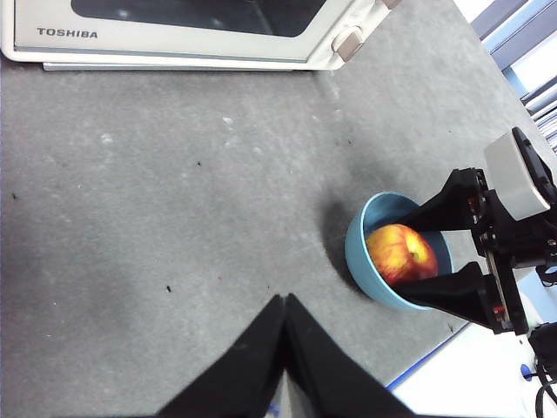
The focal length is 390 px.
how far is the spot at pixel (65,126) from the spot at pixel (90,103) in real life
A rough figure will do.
34 mm

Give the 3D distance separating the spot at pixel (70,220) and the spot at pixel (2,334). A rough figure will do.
86 mm

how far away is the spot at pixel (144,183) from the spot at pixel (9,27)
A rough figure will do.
141 mm

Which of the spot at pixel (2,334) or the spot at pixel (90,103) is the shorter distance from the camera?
the spot at pixel (2,334)

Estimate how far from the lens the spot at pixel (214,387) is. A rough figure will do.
74 mm

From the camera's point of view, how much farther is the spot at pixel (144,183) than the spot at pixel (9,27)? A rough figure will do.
67 mm

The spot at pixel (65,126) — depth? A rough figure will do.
320 mm

